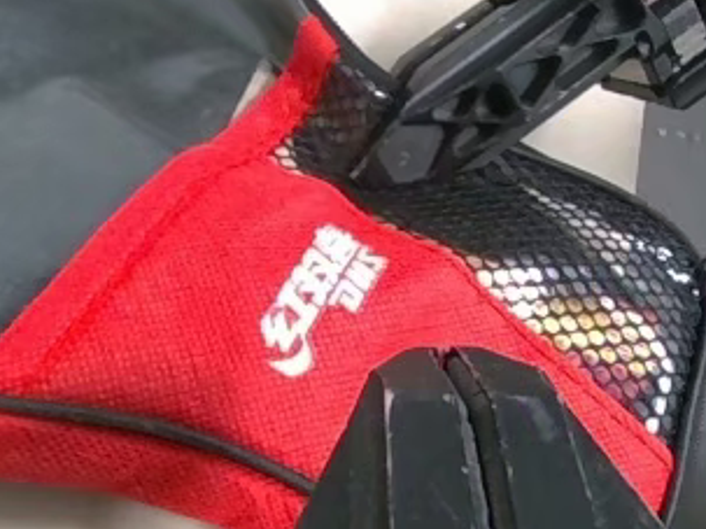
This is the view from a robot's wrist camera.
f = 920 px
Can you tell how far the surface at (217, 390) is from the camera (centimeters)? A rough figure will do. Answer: 15 cm
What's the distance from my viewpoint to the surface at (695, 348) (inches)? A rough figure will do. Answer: 7 in
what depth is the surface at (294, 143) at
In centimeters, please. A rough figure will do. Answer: 20 cm
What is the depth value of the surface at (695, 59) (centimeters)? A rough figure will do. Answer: 20 cm
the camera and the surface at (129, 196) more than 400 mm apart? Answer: no
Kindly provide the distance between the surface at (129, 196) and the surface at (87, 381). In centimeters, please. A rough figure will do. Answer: 4 cm
